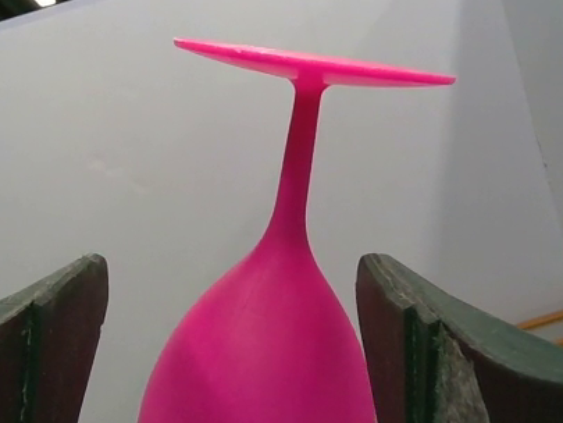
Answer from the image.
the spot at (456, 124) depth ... 85.1 cm
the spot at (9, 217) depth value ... 77.9 cm
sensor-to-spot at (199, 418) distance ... 14.6 cm
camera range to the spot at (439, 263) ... 87.0 cm
